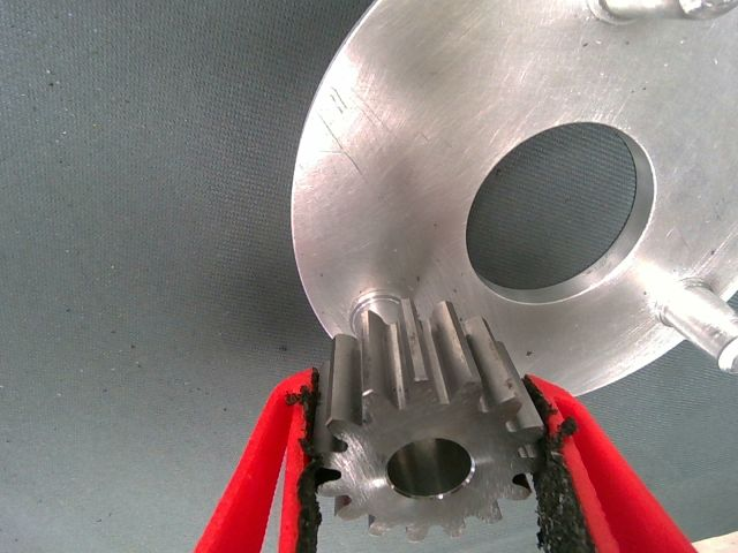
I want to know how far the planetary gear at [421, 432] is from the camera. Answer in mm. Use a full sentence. Seen from the camera, the planetary gear at [421, 432] lies at a depth of 76 millimeters.
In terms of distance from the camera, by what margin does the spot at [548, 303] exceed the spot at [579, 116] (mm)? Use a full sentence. Seen from the camera, the spot at [548, 303] lies further off than the spot at [579, 116] by about 27 millimeters.
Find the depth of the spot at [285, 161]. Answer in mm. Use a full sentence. In camera coordinates, the spot at [285, 161] has a depth of 105 millimeters.
